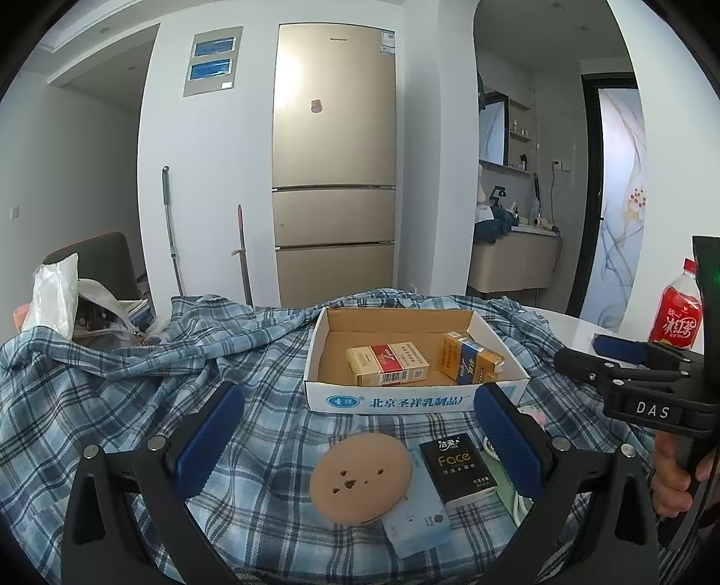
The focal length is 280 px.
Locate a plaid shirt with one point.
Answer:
[113, 396]

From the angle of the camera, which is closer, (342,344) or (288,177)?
(342,344)

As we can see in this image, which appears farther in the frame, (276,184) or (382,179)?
(382,179)

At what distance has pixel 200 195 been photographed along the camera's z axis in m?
1.333

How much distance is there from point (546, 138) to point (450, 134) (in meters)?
1.241

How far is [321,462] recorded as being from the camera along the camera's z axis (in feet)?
0.637

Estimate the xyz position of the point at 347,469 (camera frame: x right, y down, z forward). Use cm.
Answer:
(-0.9, 12.4, 18.1)

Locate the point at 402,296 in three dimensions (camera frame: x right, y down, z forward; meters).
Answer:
(0.075, -0.012, 0.488)

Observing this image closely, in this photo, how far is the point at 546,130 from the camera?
1.538 meters

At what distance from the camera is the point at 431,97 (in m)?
1.129

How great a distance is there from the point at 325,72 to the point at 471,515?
1335 millimetres

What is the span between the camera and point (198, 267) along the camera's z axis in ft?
4.875

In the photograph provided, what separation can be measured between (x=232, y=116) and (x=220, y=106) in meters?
0.114

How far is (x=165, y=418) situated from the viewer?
21.5 cm

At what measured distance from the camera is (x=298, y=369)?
1.123 ft

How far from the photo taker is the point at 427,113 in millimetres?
1207

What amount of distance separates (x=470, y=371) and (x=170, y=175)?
177.4 centimetres

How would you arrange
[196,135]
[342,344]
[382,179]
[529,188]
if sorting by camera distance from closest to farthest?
1. [342,344]
2. [382,179]
3. [196,135]
4. [529,188]

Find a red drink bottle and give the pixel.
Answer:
[680,315]
